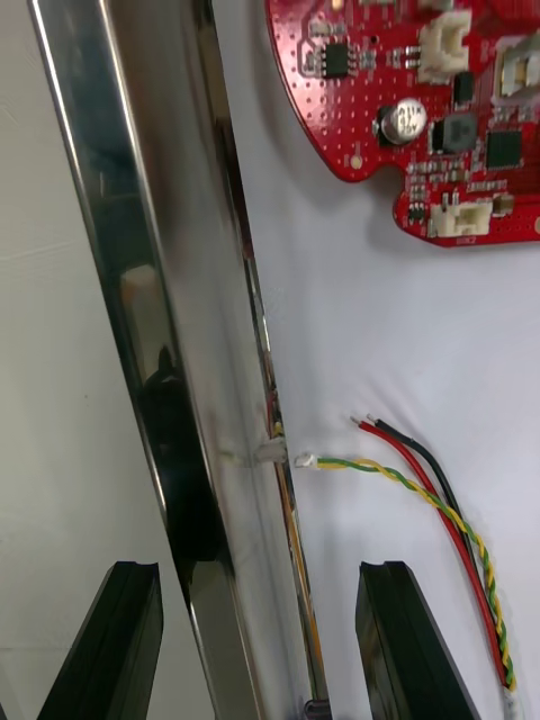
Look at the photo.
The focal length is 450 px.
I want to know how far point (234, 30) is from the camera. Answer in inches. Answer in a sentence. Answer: From the look of it, point (234, 30) is 3.3 inches from the camera.
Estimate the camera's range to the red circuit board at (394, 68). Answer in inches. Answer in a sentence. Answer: Along the camera's viewing axis, the red circuit board at (394, 68) is 2.9 inches out.
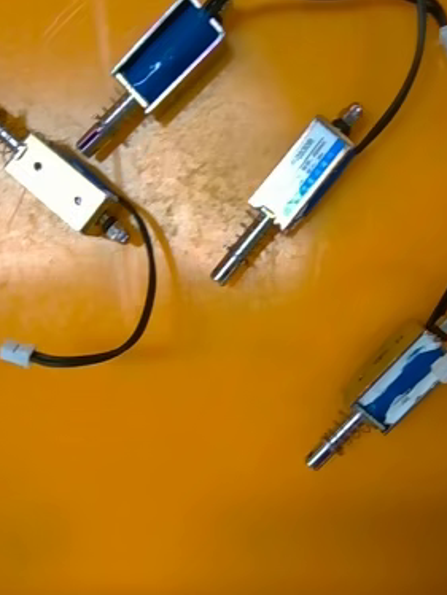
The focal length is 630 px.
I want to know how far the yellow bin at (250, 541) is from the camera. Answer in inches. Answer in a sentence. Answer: From the look of it, the yellow bin at (250, 541) is 7.9 inches from the camera.
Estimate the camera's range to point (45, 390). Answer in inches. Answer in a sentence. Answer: Along the camera's viewing axis, point (45, 390) is 8.0 inches out.
